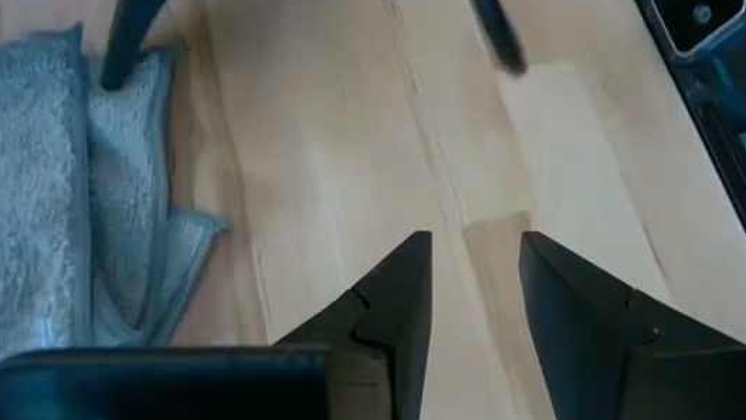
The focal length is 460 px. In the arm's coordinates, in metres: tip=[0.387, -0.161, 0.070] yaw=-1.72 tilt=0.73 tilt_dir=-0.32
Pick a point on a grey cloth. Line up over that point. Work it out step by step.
Grey cloth: at (95, 256)
Spot straight below the gripper: (438, 295)
Gap right in the image ≈ -0.128 m
Gap up in the image ≈ 0.011 m
Image right, in the arm's axes = (cos(yaw), sin(yaw)) = (cos(-1.72), sin(-1.72)) = (-0.149, -0.989)
Image up, in the arm's axes = (-sin(yaw), cos(yaw)) = (0.989, -0.149)
Move = gap right * image right + gap up * image up = -0.128 * (-0.149, -0.989) + 0.011 * (0.989, -0.149) = (0.030, 0.125) m
Goal = tip + move = (0.387, -0.161) + (0.030, 0.125) = (0.417, -0.036) m
Length of the move = sqrt(0.030^2 + 0.125^2) = 0.129 m
Lined up before the move (within 0.02 m)? 0.129 >= 0.02, so no
